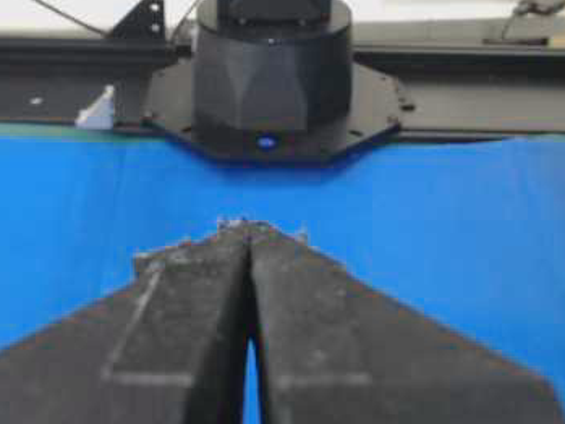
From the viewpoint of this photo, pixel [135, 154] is 0.80 metres away.
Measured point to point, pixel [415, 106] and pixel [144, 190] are 0.25 metres apart.
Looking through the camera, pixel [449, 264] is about 0.69 metres away.
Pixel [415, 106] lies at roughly 0.88 metres from the camera.
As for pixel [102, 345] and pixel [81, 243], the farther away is pixel [81, 243].
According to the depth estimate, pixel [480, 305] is 0.65 metres from the camera.
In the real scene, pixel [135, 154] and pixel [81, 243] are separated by 0.13 metres, point to point.
